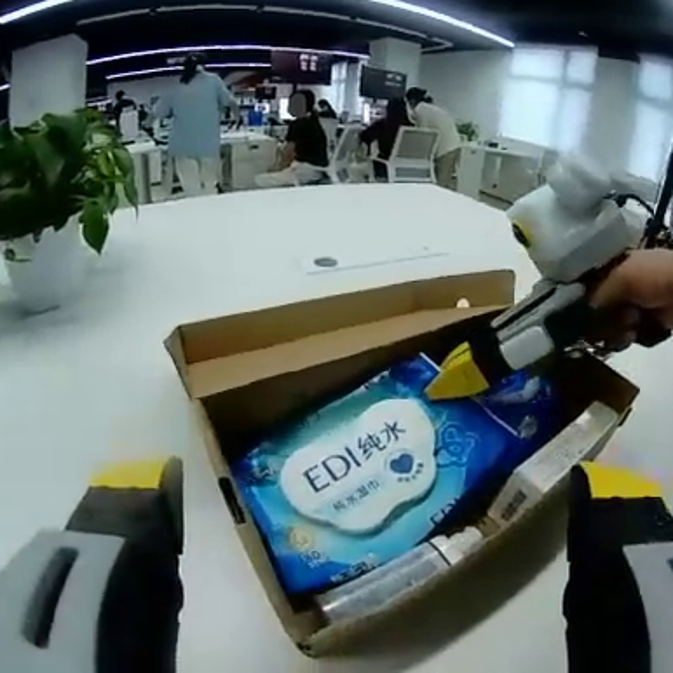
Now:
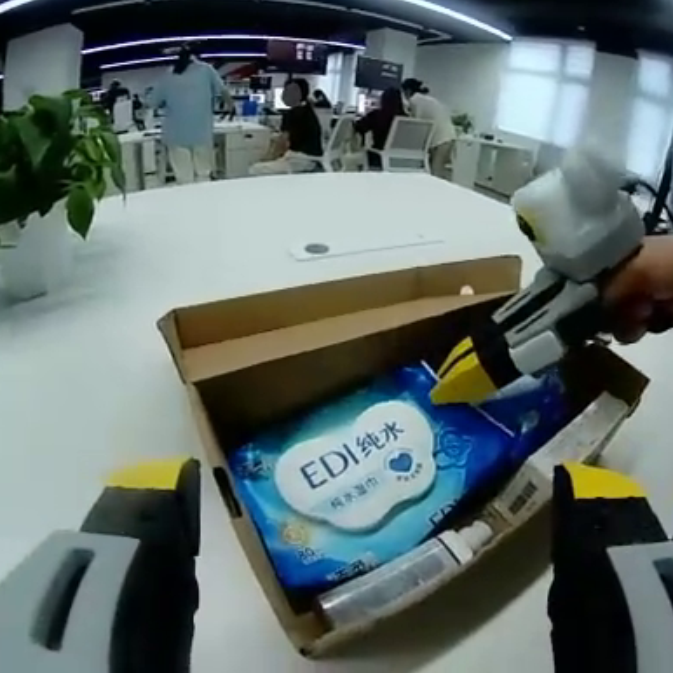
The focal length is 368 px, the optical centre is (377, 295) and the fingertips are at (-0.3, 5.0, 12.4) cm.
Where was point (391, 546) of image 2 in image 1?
[392, 547]
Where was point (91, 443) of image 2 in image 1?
[100, 454]
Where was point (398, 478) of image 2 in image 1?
[399, 479]
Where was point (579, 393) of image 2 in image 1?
[569, 404]
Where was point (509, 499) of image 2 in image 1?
[501, 506]
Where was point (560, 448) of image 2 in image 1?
[550, 458]
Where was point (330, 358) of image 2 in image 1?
[332, 368]
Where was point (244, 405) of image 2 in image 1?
[249, 412]
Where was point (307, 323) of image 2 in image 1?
[310, 336]
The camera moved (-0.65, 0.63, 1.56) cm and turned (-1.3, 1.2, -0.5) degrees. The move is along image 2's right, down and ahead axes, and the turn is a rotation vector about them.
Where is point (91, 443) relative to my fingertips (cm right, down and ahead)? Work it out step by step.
In image 1: (100, 454)
Lens distortion: too large to triangulate
Depth by eye ≈ 21.4 cm
Right of the camera ≈ -23.3 cm
Down from the camera ≈ 12.1 cm
From the fingertips = (right, down, depth) - fingertips = (-23.3, 12.1, 21.4) - (-0.3, 5.0, 12.4) = (-23.0, 7.1, 9.0) cm
Is that point where the fingertips would close? no
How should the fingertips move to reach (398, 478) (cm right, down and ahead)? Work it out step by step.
In image 1: (399, 479)
Lens distortion: too large to triangulate
Depth by eye ≈ 20.9 cm
Right of the camera ≈ 1.3 cm
Down from the camera ≈ 11.4 cm
From the fingertips = (right, down, depth) - fingertips = (1.3, 11.4, 20.9) - (-0.3, 5.0, 12.4) = (1.6, 6.4, 8.5) cm
Is that point where the fingertips would close? no
